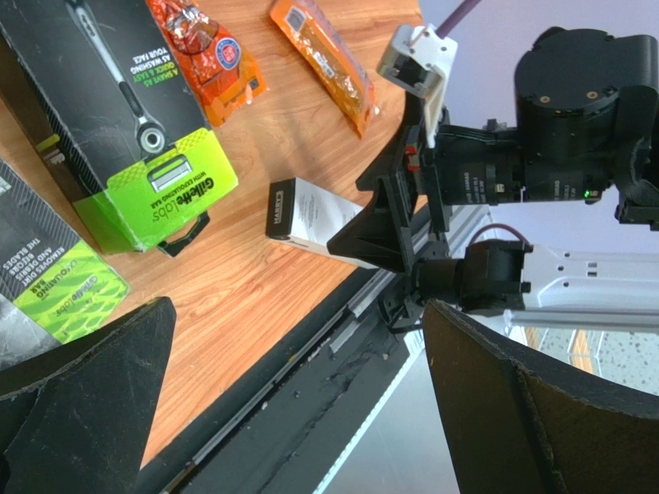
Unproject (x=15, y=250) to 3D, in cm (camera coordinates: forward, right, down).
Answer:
(21.9, -16.3, 0.2)

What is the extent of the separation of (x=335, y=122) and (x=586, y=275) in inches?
12.61

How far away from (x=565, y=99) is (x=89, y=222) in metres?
0.291

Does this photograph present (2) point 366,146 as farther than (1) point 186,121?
Yes

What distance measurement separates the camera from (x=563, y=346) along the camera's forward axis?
1.478 m

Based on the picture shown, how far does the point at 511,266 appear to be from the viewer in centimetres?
52.4

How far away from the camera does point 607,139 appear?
0.888 feet

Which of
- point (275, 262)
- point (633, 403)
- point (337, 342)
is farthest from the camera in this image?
point (337, 342)

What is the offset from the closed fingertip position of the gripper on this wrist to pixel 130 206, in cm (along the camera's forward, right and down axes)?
(12.1, -11.3, -4.6)

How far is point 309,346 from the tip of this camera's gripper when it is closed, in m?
0.332

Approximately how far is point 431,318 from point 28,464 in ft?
0.363

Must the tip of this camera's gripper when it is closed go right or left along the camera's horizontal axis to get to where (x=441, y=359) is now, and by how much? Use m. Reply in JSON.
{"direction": "right", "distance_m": 0.043}

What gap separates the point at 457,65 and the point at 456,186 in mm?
500

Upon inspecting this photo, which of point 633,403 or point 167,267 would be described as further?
point 167,267

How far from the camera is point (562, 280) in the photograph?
0.499 meters

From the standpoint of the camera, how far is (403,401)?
0.584 m

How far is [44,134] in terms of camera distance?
25.1cm

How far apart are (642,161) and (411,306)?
35.0 cm

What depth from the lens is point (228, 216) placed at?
1.287ft

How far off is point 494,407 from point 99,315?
0.227 meters

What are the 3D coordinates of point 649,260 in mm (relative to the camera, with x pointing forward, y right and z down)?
(470, 324, 14)

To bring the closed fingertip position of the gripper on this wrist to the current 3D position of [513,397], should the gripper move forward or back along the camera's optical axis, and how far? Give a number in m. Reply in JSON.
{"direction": "back", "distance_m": 0.061}

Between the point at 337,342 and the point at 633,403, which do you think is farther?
the point at 337,342

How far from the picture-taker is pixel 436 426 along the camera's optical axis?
0.649 metres

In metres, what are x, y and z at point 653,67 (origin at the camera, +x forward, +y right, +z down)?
(0.238, 0.165, -0.092)

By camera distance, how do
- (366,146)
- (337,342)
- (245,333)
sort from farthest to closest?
1. (366,146)
2. (337,342)
3. (245,333)

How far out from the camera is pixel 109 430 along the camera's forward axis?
0.096m
